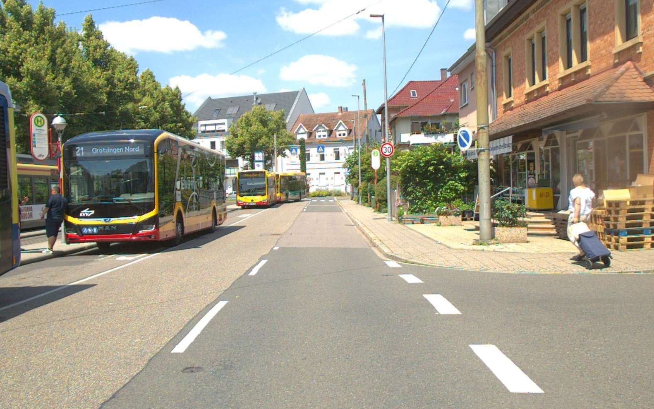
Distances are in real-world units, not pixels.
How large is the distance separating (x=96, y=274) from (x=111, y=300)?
3709 millimetres

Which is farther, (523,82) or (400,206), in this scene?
(400,206)

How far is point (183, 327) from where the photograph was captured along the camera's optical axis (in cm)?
752

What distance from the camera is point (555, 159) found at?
70.5ft

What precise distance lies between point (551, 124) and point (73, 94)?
32.6 m

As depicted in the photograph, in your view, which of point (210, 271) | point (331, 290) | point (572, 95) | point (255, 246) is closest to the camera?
point (331, 290)

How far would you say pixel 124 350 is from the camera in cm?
646

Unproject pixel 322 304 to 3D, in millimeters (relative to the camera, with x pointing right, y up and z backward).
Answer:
(-56, -1225, -8674)

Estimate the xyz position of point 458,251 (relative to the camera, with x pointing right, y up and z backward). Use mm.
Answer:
(3147, -1060, -15943)

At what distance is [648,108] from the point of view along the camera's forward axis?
15.3 m

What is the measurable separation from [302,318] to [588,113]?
39.6 feet

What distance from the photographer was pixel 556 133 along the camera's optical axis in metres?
21.1

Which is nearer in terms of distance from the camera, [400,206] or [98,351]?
[98,351]

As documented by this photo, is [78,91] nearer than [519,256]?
No

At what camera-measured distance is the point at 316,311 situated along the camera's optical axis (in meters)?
8.27

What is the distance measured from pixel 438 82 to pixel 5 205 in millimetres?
61070

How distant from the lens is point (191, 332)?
7326mm

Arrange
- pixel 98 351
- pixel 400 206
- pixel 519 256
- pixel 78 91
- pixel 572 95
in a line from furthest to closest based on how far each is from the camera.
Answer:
pixel 78 91
pixel 400 206
pixel 572 95
pixel 519 256
pixel 98 351

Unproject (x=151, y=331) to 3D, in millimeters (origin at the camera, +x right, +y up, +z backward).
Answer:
(-1922, -1323, -7359)

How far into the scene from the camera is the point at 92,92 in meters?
45.4

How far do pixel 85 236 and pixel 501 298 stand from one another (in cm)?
1222

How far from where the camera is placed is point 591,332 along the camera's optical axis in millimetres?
6943

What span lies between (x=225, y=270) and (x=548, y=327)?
7.57 metres
